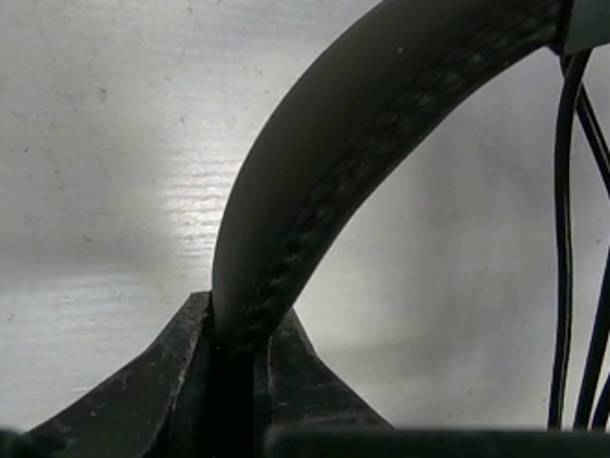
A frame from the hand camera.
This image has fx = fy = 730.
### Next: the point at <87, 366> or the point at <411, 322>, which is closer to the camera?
The point at <87, 366>.

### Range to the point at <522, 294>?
0.253 m.

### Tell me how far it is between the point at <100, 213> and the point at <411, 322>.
0.107 m.

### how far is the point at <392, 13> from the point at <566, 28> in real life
0.023 m.

